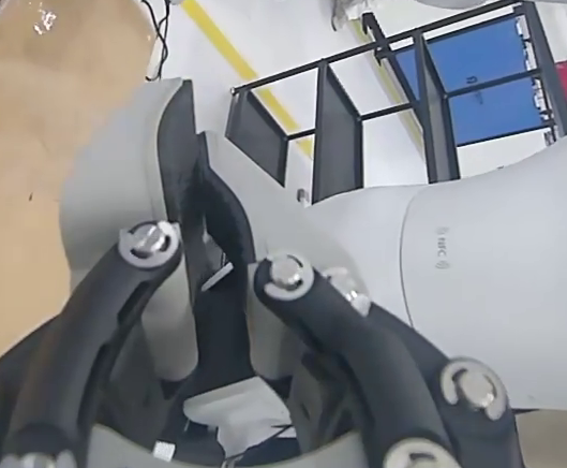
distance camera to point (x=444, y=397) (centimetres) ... 7.8
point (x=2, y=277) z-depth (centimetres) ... 22.4
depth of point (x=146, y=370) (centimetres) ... 9.1
